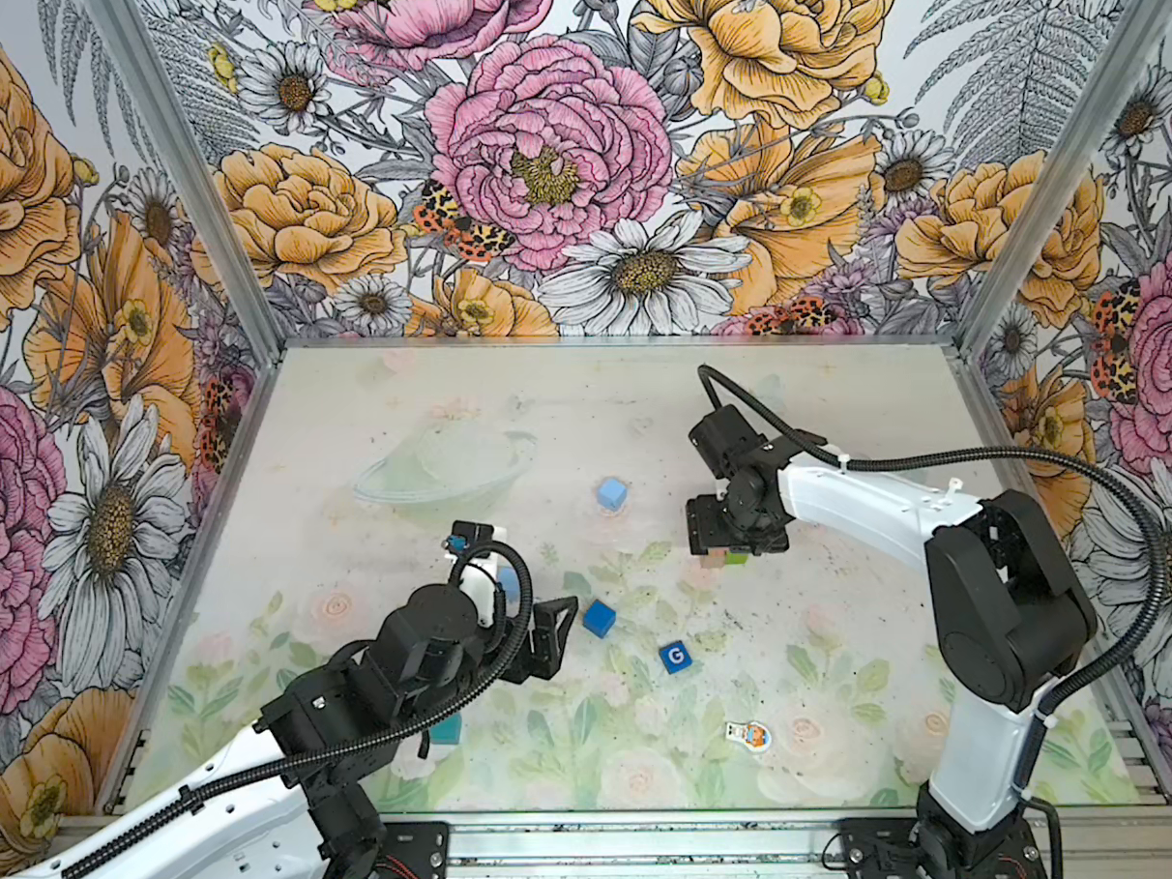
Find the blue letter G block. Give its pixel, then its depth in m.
(675, 657), 0.880 m
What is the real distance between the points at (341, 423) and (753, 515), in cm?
66.5
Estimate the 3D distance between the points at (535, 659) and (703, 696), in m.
0.290
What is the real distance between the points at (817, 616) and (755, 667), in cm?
10.9
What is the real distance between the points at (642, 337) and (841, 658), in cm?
61.9
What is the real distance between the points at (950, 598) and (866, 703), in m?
0.410
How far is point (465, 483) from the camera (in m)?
1.064
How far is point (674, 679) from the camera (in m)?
0.879
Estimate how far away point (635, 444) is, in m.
1.119
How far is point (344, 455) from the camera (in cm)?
109.1
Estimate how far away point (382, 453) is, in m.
1.100
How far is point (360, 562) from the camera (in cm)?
98.1
